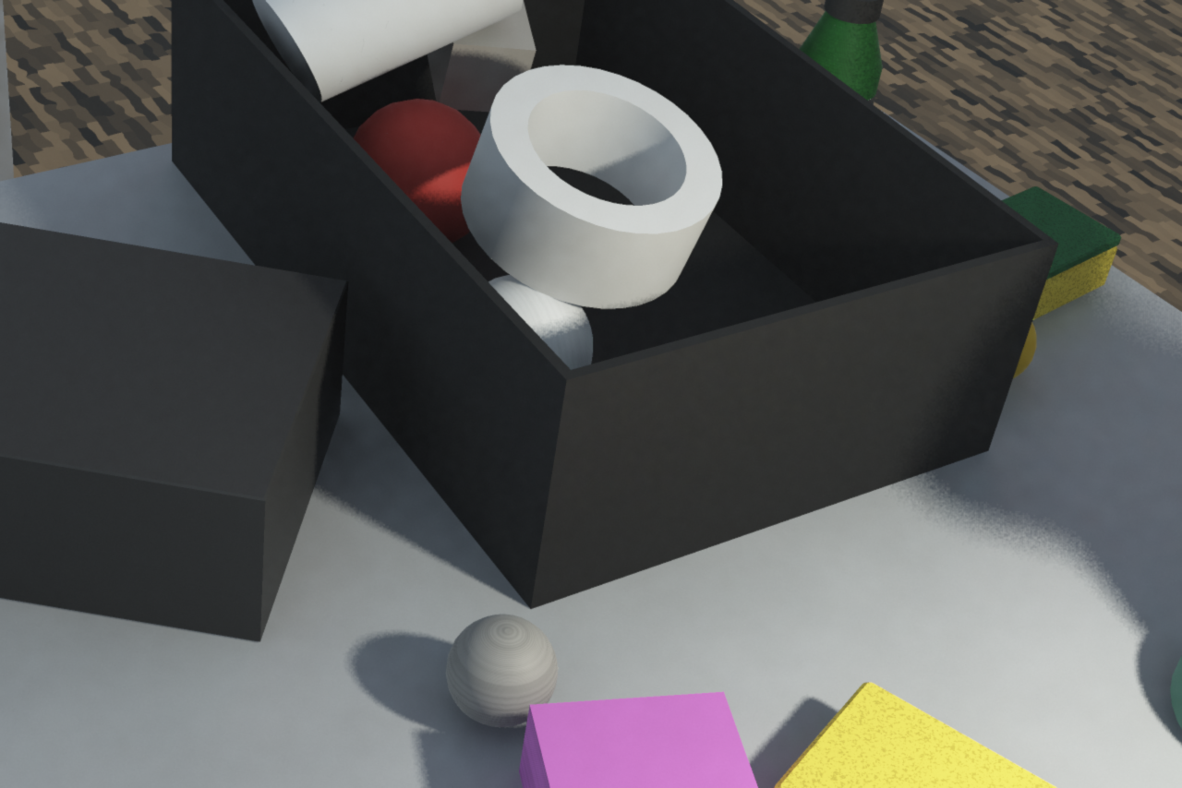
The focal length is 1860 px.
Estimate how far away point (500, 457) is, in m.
0.761
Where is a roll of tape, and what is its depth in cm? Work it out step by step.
Location: (573, 224)
Edge pixels: (478, 143), (700, 232)
Size in pixels = sqrt((700 - 478)^2 + (232 - 143)^2) = 239 px
Actual size: about 10.7 cm
Depth = focal length * actual size / size in pixels = 1860 * 10.7 / 239 = 83.3 cm
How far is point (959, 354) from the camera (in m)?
0.836
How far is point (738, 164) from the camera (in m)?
1.006
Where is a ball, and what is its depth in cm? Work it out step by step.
Location: (500, 670)
Edge pixels: (501, 614), (501, 726)
Size in pixels = 726 - 614 = 112 px
Actual size: about 4.2 cm
Depth = focal length * actual size / size in pixels = 1860 * 4.2 / 112 = 69.8 cm
